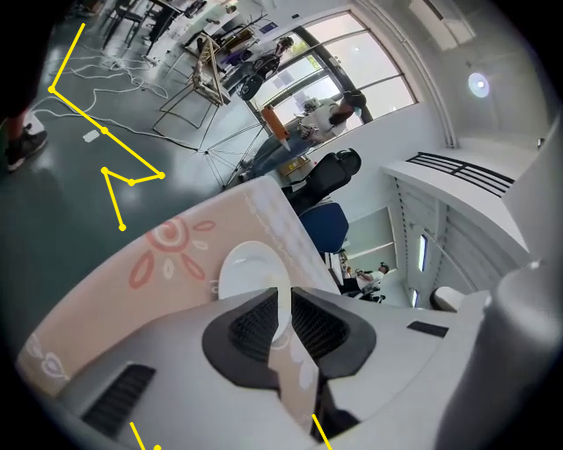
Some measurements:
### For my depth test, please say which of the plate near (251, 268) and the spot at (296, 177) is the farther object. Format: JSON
{"estimate": "spot at (296, 177)"}

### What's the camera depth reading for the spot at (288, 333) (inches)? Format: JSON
{"estimate_in": 7.4}

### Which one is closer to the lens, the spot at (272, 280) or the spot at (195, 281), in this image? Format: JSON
{"estimate": "spot at (195, 281)"}

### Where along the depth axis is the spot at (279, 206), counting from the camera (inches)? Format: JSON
{"estimate_in": 14.0}

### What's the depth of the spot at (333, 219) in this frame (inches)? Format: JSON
{"estimate_in": 38.6}

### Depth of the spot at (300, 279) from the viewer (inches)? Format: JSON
{"estimate_in": 11.7}

